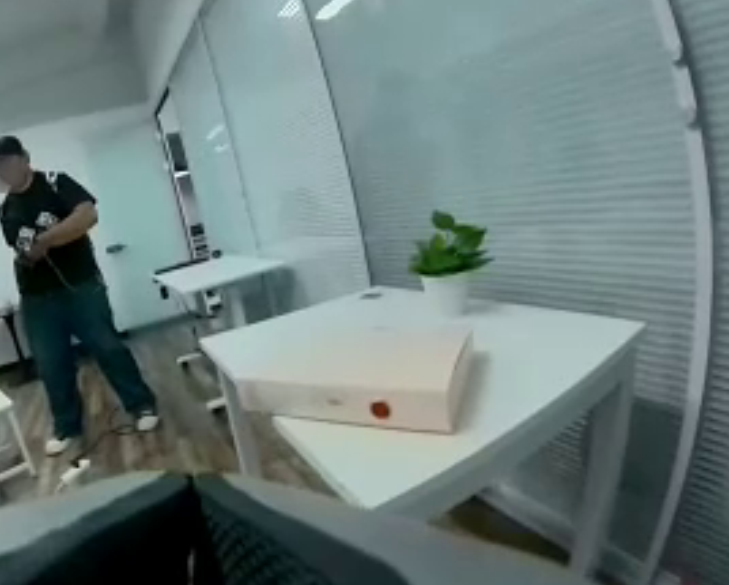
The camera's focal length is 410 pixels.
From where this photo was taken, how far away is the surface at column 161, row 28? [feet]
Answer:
8.8
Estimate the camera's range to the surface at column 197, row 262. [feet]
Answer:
9.7
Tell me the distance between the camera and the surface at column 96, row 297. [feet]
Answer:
6.0
